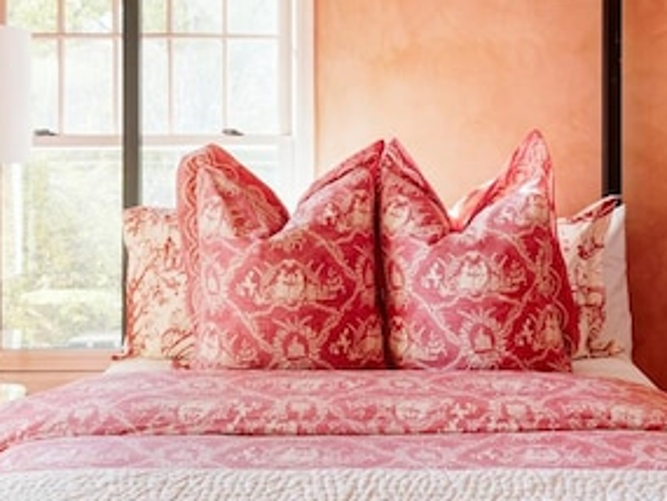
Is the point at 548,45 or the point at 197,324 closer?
the point at 197,324

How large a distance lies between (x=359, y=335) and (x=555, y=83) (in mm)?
1207

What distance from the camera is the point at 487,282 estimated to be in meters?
1.83

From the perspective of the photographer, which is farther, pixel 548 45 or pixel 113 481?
pixel 548 45

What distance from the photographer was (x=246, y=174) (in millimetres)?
2088

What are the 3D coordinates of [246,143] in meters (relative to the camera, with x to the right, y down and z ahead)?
(-0.27, -0.34, 2.73)

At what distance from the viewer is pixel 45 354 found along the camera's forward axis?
2.81 m

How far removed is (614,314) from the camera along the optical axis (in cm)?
221

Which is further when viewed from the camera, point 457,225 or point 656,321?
point 656,321

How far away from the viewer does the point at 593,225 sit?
83.6 inches

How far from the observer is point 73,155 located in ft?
9.16

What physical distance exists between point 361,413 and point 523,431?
10.6 inches

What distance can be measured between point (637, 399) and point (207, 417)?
0.75m

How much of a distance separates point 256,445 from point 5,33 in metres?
1.34

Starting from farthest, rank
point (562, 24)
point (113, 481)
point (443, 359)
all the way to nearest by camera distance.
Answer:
point (562, 24) → point (443, 359) → point (113, 481)

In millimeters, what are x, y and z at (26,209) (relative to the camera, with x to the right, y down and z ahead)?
(-983, -139, 2820)

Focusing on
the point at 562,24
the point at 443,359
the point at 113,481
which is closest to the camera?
the point at 113,481

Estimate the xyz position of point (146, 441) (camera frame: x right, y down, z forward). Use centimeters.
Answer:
(-29, 30, 141)

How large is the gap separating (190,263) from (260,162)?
0.73 meters

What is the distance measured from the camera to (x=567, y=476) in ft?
4.05

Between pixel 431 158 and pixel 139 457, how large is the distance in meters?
1.57

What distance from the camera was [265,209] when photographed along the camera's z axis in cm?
203

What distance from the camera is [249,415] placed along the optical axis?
147 cm
